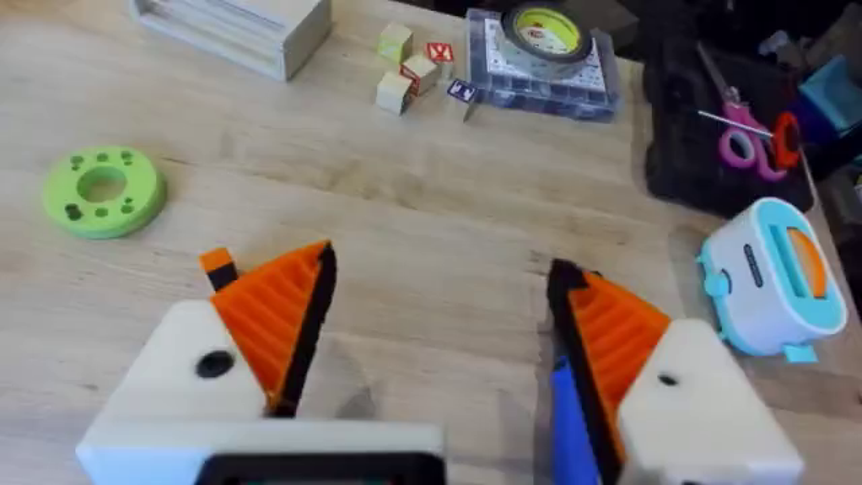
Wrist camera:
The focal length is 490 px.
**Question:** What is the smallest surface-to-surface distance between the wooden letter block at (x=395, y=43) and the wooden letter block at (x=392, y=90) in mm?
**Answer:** 51mm

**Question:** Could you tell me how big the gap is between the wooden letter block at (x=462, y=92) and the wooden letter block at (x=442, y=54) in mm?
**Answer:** 29mm

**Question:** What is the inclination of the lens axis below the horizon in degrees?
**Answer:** 60 deg

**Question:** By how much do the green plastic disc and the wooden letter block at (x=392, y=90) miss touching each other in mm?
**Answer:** 227mm

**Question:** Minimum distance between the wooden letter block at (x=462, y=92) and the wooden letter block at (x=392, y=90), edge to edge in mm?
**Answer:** 42mm

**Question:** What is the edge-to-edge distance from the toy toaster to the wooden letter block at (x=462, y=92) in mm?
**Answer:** 280mm

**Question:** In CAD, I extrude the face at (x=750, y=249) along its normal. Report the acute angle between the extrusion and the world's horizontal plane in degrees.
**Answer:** 4 deg

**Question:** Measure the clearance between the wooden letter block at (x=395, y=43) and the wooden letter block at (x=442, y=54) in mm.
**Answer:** 19mm

